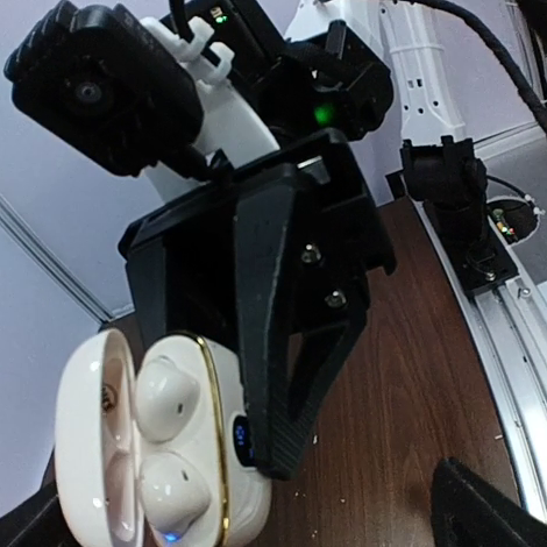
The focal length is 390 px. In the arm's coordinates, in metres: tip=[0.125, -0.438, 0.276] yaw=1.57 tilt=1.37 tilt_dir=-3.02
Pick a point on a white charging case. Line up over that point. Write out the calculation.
White charging case: pixel (101, 449)
Where the gripper would land: (270, 485)
Offset right in the image ≈ -0.011 m
Offset up in the image ≈ -0.009 m, ignoring height (the point only appears above the landing spot because of the viewpoint)
Image right, in the arm's axes = (cos(yaw), sin(yaw)) = (cos(1.57), sin(1.57)) = (0.001, 1.000)
Image up, in the arm's axes = (-sin(yaw), cos(yaw)) = (-1.000, 0.001)
Move = offset right · image right + offset up · image up = -0.011 · (0.001, 1.000) + (-0.009) · (-1.000, 0.001) = (0.009, -0.011) m
Goal = tip + move = (0.125, -0.438) + (0.009, -0.011) = (0.134, -0.449) m
Distance to move = √(0.009² + (-0.011)²) = 0.014 m
Lined up before the move (within 0.02 m)? 0.014 < 0.02, so yes
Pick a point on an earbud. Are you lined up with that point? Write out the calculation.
Earbud: pixel (167, 395)
Where the gripper would land: (270, 485)
Offset right in the image ≈ 0.000 m
Offset up in the image ≈ 0.003 m
Image right, in the arm's axes = (cos(yaw), sin(yaw)) = (cos(1.57), sin(1.57)) = (0.001, 1.000)
Image up, in the arm's axes = (-sin(yaw), cos(yaw)) = (-1.000, 0.001)
Move = offset right · image right + offset up · image up = 0.000 · (0.001, 1.000) + 0.003 · (-1.000, 0.001) = (-0.003, 0.000) m
Goal = tip + move = (0.125, -0.438) + (-0.003, 0.000) = (0.122, -0.438) m
Distance to move = √((-0.003)² + 0.000²) = 0.003 m
Lined up (within 0.02 m)? 0.003 < 0.02, so yes
